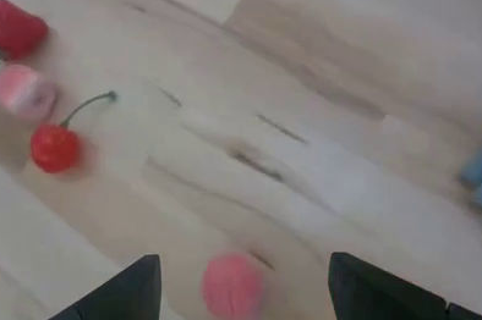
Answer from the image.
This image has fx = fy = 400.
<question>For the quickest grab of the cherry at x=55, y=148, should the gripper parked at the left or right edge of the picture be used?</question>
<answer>left</answer>
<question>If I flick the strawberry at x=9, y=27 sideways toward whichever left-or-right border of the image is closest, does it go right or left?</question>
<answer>left</answer>
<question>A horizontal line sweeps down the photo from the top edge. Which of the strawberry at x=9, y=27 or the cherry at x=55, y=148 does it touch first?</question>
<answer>the strawberry</answer>
